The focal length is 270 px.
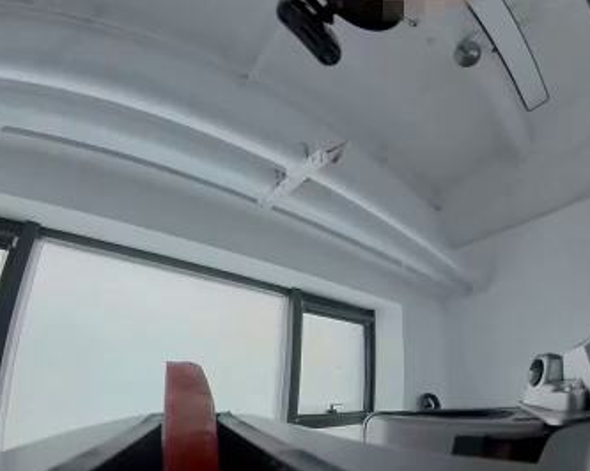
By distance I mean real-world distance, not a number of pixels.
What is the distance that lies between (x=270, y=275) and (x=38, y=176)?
1.301 meters

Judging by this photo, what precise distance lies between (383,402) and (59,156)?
8.493 ft

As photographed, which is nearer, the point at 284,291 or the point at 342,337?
the point at 284,291

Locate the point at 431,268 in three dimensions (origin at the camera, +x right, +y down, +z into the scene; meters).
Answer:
(1.008, 0.210, 2.031)

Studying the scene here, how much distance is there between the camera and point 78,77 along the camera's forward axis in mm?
589

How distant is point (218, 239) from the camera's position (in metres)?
1.250

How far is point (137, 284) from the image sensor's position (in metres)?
1.198

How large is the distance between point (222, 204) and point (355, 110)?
4.575ft

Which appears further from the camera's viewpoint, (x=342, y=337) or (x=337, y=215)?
(x=342, y=337)

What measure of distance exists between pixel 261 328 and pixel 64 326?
3.751 feet

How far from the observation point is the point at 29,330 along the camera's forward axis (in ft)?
2.462

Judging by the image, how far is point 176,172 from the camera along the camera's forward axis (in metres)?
1.100

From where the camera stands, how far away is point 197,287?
1.424 meters

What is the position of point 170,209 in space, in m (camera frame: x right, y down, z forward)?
(-0.550, -0.133, 1.138)

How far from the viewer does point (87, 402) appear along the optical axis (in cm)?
81.5

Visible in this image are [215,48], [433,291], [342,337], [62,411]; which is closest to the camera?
[62,411]

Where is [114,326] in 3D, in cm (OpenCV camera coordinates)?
(-85.6, 43.6, 103.7)

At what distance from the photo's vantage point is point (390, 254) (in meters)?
1.803

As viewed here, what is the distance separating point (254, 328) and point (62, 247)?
3.954ft

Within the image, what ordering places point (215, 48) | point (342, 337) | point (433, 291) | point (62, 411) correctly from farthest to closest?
1. point (433, 291)
2. point (342, 337)
3. point (215, 48)
4. point (62, 411)

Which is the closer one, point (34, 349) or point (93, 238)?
point (34, 349)

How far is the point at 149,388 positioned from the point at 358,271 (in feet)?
4.924

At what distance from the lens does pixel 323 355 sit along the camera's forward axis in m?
1.825
